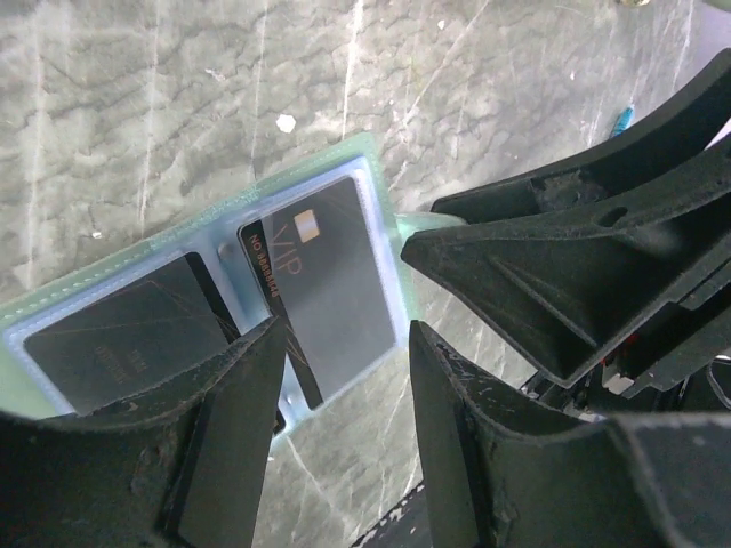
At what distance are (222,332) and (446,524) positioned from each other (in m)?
0.101

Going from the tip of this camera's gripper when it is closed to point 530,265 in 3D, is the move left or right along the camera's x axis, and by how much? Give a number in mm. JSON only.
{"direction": "right", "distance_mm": 56}

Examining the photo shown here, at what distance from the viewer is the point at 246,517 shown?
0.335 ft

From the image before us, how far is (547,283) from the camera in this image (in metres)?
0.153

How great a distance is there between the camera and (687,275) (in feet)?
0.388

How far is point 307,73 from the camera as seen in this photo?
0.168m

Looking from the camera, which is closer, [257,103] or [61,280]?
[61,280]

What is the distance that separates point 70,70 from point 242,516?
0.409ft

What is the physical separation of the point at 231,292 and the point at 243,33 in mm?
88

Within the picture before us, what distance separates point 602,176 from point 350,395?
147 mm

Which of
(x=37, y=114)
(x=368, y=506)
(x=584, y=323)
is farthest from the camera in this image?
(x=368, y=506)

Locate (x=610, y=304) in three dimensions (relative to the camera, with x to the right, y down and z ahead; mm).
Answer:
(79, 9, 142)

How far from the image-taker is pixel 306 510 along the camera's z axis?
218mm

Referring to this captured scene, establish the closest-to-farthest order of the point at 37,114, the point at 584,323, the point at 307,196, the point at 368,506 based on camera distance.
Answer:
the point at 37,114 → the point at 584,323 → the point at 307,196 → the point at 368,506

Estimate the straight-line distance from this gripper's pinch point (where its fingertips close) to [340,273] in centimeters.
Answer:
4.4

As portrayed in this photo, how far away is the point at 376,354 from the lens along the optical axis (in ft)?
0.718

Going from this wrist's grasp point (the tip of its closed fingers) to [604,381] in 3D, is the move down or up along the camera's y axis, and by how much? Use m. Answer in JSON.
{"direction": "down", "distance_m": 0.018}

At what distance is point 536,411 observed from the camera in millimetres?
75

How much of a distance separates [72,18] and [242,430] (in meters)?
0.118

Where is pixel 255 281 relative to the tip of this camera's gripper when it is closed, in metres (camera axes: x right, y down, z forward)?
(-0.041, -0.017, 0.012)

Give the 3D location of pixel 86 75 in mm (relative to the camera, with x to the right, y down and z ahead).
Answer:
(-78, -56, 124)

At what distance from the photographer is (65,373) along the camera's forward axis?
130 millimetres

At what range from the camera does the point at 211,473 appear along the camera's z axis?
0.262 ft

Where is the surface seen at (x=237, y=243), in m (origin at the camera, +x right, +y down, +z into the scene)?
(-0.044, -0.012, 0.155)

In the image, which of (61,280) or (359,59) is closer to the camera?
(61,280)

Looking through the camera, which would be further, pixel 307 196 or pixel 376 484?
pixel 376 484

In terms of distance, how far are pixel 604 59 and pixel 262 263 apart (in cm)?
30.2
